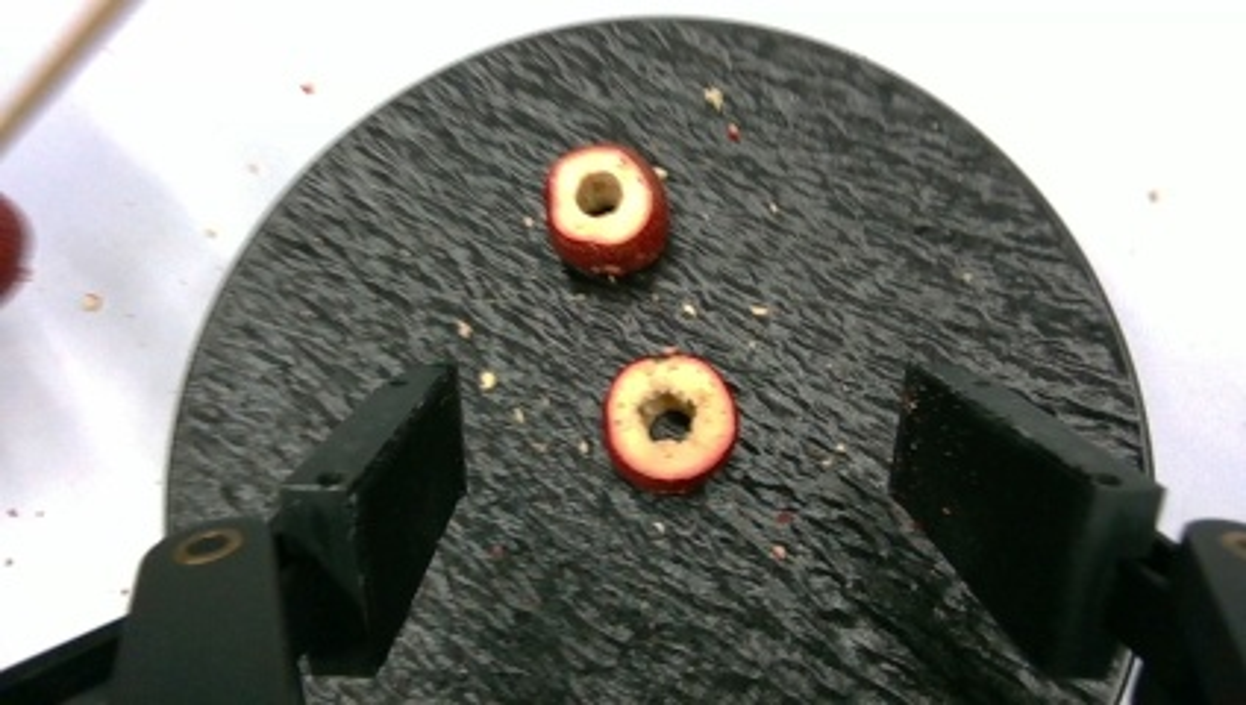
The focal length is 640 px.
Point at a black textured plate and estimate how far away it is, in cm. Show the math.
Position in the image: (762, 591)
Opposite edges: (198, 361), (1126, 361)
Apparent size = 1126 - 198 = 928 px
Real size ≈ 20.7 cm
Distance = focal length * real size / apparent size = 640 * 20.7 / 928 = 14.3 cm
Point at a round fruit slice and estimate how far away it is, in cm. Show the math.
Position in the image: (671, 418)
Opposite edges: (670, 356), (670, 492)
Apparent size = 492 - 356 = 136 px
Real size ≈ 2.8 cm
Distance = focal length * real size / apparent size = 640 * 2.8 / 136 = 13.2 cm
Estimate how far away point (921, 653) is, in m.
0.12
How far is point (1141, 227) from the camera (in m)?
0.16
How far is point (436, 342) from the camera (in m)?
0.16
